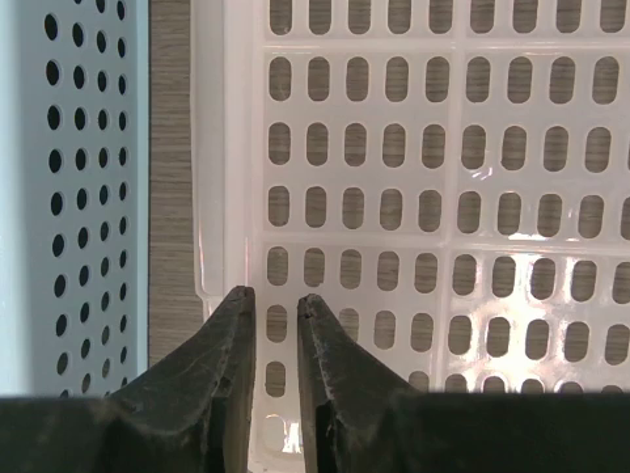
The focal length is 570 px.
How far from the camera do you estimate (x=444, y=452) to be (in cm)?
3.3

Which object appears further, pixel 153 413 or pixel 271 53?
pixel 271 53

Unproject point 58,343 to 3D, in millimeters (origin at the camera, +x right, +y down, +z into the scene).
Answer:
(-89, 37, 192)

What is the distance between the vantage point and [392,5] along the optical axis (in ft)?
0.667

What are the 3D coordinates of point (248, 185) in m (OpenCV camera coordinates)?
(-0.027, -0.020, 0.223)

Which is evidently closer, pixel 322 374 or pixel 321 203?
pixel 322 374

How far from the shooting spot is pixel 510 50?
20.2 centimetres

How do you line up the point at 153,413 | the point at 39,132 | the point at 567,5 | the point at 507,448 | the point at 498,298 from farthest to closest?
1. the point at 498,298
2. the point at 567,5
3. the point at 39,132
4. the point at 153,413
5. the point at 507,448

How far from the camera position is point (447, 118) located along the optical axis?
0.209 metres

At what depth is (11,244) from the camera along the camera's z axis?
172mm

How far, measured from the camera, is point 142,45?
233 mm

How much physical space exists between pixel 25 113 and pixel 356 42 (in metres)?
0.115

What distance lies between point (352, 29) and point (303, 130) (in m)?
0.040

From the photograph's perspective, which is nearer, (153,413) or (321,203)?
(153,413)

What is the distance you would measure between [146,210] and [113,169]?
3.2 centimetres

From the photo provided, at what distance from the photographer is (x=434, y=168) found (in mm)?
213

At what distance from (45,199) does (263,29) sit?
9.9 cm

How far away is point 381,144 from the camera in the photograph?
213 millimetres

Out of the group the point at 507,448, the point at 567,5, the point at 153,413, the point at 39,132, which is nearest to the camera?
the point at 507,448

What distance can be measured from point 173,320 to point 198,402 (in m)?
0.190

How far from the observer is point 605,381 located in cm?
22.2

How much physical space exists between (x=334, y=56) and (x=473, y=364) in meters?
0.129

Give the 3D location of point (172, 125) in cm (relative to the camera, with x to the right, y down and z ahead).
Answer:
(-6.3, -4.9, 24.6)
